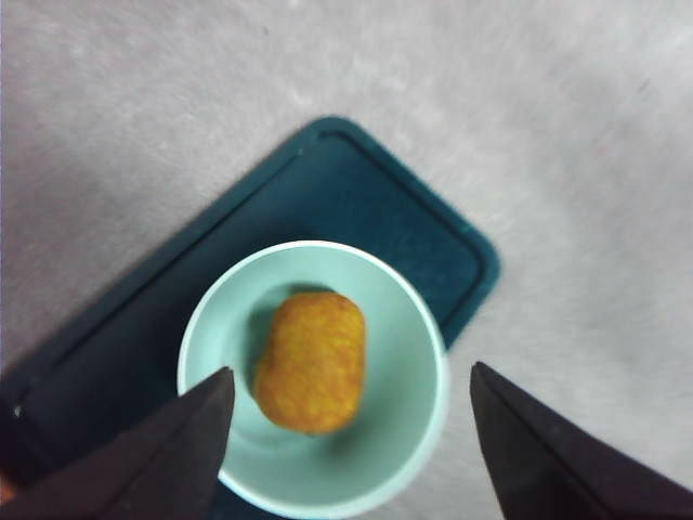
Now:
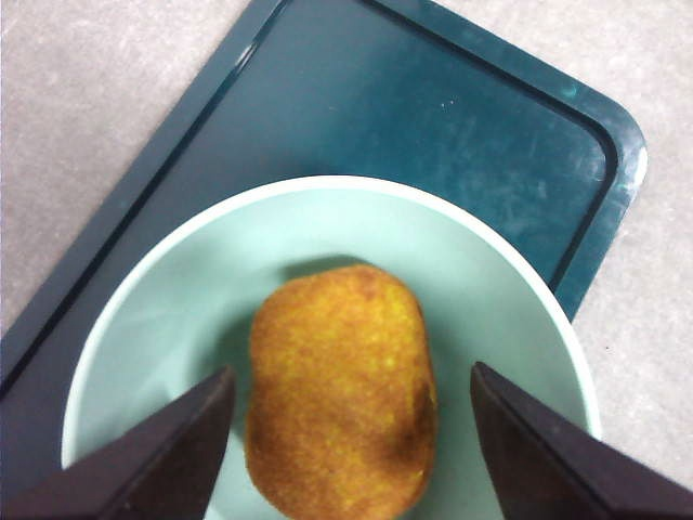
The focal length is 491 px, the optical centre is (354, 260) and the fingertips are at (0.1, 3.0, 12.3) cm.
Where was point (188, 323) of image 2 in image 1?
[236, 308]
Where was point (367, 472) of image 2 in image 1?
[326, 396]
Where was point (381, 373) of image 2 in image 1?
[342, 347]
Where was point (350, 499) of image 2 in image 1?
[314, 410]
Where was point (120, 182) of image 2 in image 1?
[197, 218]
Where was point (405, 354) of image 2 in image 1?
[355, 341]
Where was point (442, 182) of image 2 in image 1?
[387, 261]
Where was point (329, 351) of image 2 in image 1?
[318, 330]
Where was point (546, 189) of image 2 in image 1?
[443, 278]
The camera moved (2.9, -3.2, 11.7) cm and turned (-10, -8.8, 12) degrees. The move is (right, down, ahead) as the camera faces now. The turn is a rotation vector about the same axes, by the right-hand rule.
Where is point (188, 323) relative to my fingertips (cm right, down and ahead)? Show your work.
Same point in image 1: (236, 308)
Lens distortion: small
With the camera's turn undone = (236, 308) rotated by (10, 8.8, -12) degrees = (317, 237)
Parallax in x = 317 − 188 = 129 px
Pixels from centre = 317 − 354 = -37 px
Depth = (focal length × move right − pixels from centre × move ahead) / parallax = (491 × 2.9 − (-37) × 11.7) / 129 = (1423.9 − (-432.9)) / 129 = 1856.8 / 129 = 14.4 cm
Right of the camera = (x − centre x) × depth / focal length = (188 − 354) × 14.4 / 491 = -4.9 cm
Down from the camera = (y − centre y) × depth / focal length = (323 − 260) × 14.4 / 491 = 1.8 cm
Offset = (right, down, depth) − fingertips = (-4.9, 1.8, 14.4) − (0.1, 3.0, 12.3) = (-5.0, -1.2, 2.1) cm
Would closing now pinch that exact spot? no
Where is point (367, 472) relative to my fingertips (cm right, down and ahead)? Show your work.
Same point in image 1: (326, 396)
Lens distortion: small
With the camera's turn undone = (326, 396) rotated by (10, 8.8, -12) degrees = (420, 303)
Parallax in y = 303 − 472 = -169 px
Pixels from centre = 303 − 260 = 43 px
Depth = (focal length × move down − pixels from centre × move ahead) / parallax = (491 × (-3.2) − 43 × 11.7) / (-169) = (-1571.2 − 503.1) / (-169) = -2074.3 / (-169) = 12.3 cm
Right of the camera = (x − centre x) × depth / focal length = (367 − 354) × 12.3 / 491 = 0.3 cm
Down from the camera = (y − centre y) × depth / focal length = (472 − 260) × 12.3 / 491 = 5.3 cm
Offset = (right, down, depth) − fingertips = (0.3, 5.3, 12.3) − (0.1, 3.0, 12.3) = (0.2, 2.3, 0.0) cm
Would closing now pinch that exact spot? no
